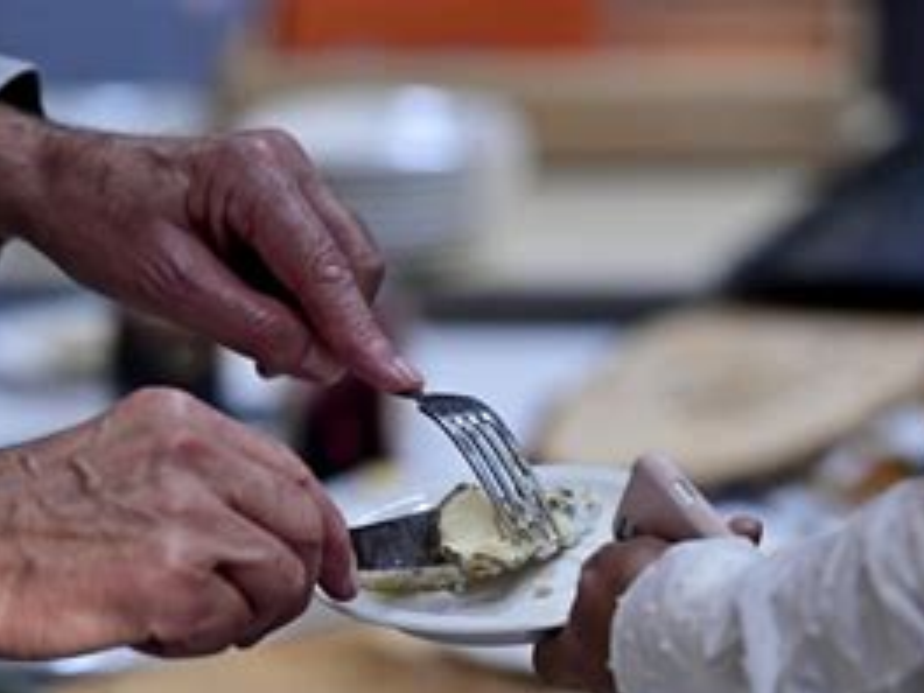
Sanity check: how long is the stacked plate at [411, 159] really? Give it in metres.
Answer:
The real-world length of the stacked plate at [411, 159] comes to approximately 0.20 metres.
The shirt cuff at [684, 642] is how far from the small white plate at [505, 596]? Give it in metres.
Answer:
The estimated distance from the shirt cuff at [684, 642] to the small white plate at [505, 596] is 0.16 metres.
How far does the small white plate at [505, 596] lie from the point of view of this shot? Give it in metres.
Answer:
The small white plate at [505, 596] sits 1.77 metres from the camera.
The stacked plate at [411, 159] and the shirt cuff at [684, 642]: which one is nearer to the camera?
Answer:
Between the stacked plate at [411, 159] and the shirt cuff at [684, 642], the one closer to the camera is the shirt cuff.
